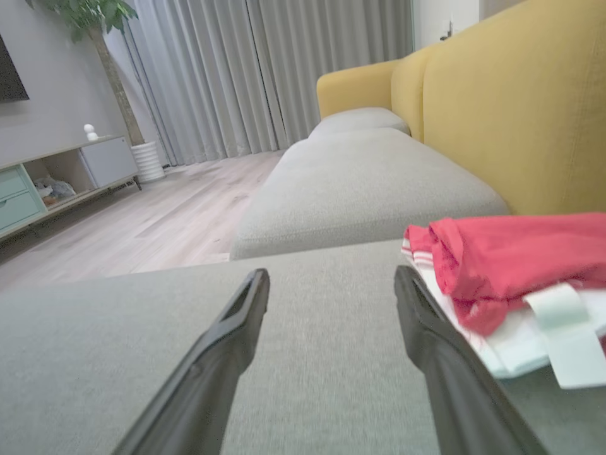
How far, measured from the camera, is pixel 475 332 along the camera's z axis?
0.176m

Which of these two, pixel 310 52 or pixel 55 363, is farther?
pixel 310 52

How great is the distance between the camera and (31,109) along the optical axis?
8.056 feet

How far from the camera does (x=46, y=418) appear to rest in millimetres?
225

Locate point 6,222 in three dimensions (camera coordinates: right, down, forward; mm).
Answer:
(-1704, -30, 1863)

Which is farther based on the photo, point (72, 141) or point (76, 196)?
point (72, 141)

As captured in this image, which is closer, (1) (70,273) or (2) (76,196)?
(1) (70,273)

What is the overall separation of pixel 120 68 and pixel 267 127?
1.563 meters

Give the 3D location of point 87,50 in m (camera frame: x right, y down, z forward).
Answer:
(-1.982, -1.623, 3.062)

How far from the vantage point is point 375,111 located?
219.5 cm

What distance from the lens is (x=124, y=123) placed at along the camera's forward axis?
3.359 metres

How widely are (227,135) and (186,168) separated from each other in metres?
0.609

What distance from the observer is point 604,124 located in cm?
40.1

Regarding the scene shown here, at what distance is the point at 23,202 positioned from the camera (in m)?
1.965

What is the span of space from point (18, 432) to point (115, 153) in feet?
9.686

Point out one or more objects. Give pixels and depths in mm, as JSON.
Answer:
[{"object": "garment", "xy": [555, 285], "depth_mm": 172}]

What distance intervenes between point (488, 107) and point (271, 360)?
0.739 m

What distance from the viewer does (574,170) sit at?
0.443 metres
